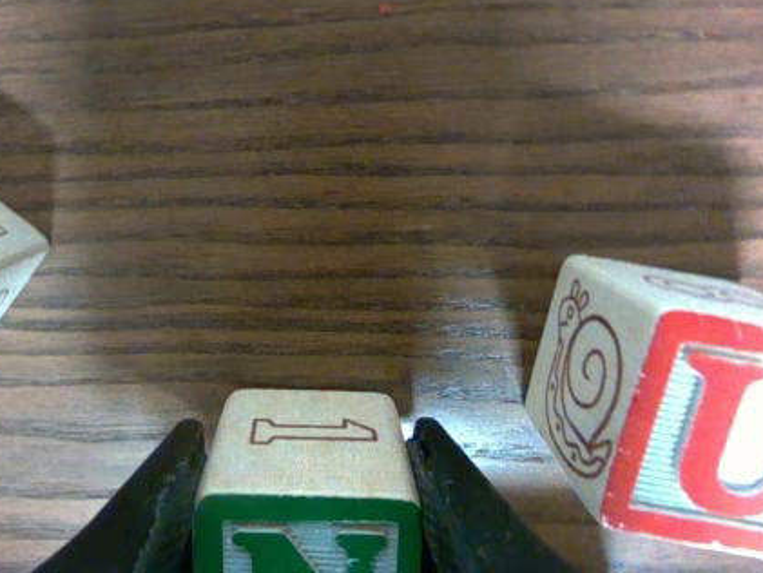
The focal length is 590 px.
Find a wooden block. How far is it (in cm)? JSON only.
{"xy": [305, 501], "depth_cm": 7.4}
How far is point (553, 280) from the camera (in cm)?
9.8
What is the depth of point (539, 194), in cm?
9.6
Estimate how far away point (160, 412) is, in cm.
10.7
